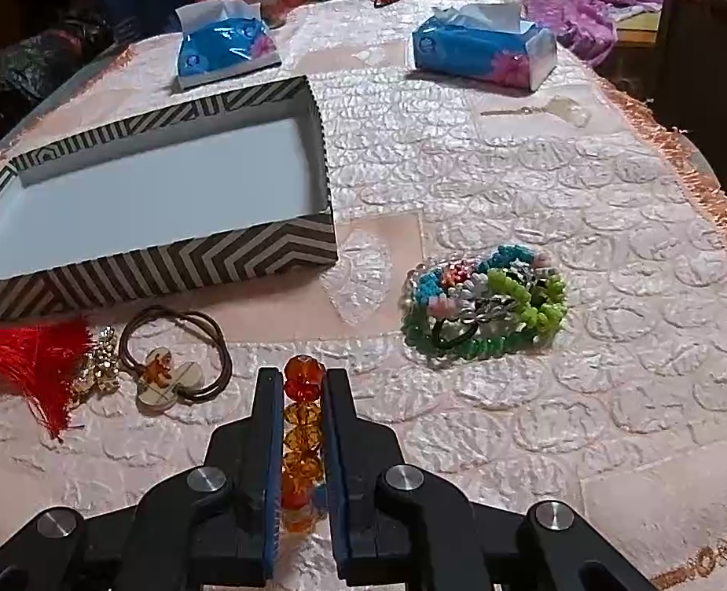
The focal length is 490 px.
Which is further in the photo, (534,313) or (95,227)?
(95,227)

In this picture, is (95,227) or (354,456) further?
(95,227)

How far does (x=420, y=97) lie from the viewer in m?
0.434

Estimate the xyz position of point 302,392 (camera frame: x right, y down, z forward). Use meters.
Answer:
(-0.015, 0.025, 0.122)

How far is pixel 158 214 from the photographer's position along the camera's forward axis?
0.337 metres

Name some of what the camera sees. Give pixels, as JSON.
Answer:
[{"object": "slippery orange faceted bead bracelet", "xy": [302, 458]}]

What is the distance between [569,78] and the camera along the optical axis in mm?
443

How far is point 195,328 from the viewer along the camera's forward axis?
0.253 metres

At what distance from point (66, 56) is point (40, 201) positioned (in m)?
0.793

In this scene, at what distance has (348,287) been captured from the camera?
0.864 feet

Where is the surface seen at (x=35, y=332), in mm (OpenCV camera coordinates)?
(-188, 25, 235)

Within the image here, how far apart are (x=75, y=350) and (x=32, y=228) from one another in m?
0.192

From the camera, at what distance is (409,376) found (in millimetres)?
220

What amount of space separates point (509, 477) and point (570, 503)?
0.028m

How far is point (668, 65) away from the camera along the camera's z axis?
767 mm

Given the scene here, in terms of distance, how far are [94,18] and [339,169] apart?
1.198 m

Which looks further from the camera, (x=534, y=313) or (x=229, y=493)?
(x=534, y=313)

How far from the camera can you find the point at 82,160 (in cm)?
41.4
